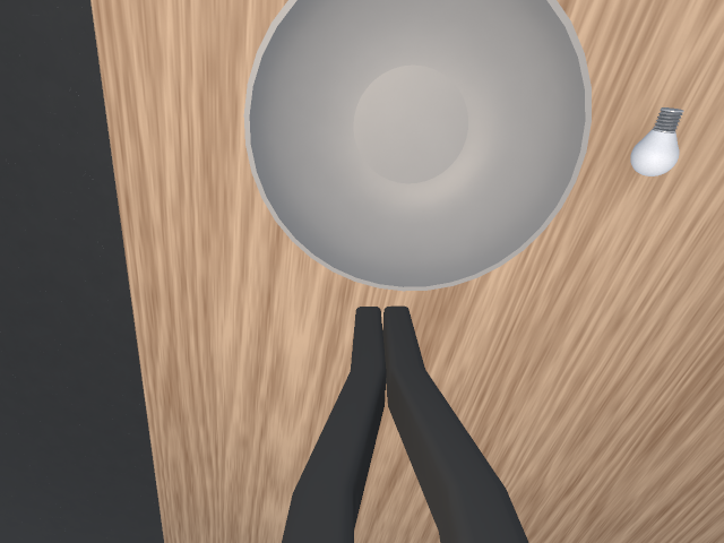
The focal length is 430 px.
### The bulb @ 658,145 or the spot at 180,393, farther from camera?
the spot at 180,393

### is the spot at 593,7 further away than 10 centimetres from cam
yes

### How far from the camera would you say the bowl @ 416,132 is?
27.0 centimetres

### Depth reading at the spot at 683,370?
34.7 centimetres

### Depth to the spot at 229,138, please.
28.8 centimetres

